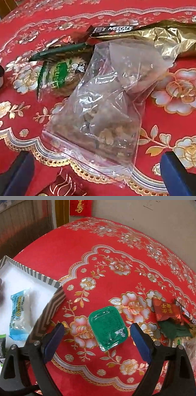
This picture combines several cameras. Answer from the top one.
Prompt: So how far away from us is the gold foil packet at (190,36) in this picture, in millimetres?
Response: 186 mm.

Prompt: What distance separates the spot at (191,112) from the camera, in millimetres?
Response: 159 mm.

Prompt: Does the spot at (13,184) appear closer to the camera than the spot at (60,120) in this picture? (yes/no)
Response: Yes.

Prompt: What depth does the camera see the spot at (72,123) at, in millimetres?
Response: 169 mm.

Prompt: Depth of the spot at (142,127) from the viewer, in millimetres?
Response: 166 mm.

